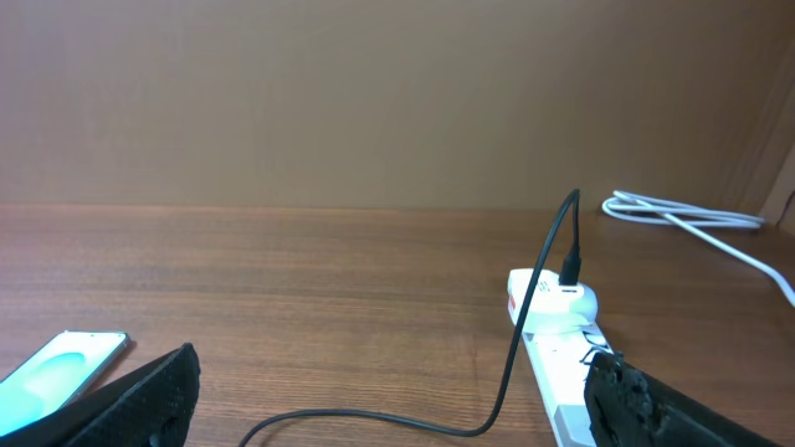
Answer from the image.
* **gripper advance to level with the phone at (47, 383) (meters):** 0.159
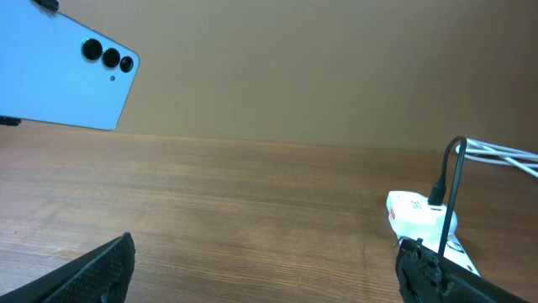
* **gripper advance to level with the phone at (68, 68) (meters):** 0.112
